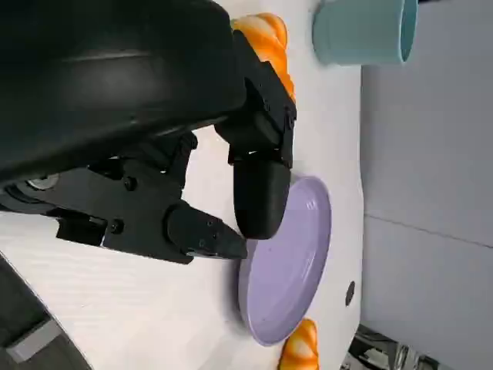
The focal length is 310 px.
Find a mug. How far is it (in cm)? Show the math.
Location: (355, 31)
Edge pixels: (313, 32), (414, 32)
Size in the image = 414 − 313 = 101 px
Real size ≈ 10.2 cm
Distance from the camera = focal length × real size / size in the image = 310 × 10.2 / 101 = 31.3 cm
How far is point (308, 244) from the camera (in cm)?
40.1
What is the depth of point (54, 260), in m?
0.16
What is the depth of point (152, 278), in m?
0.21
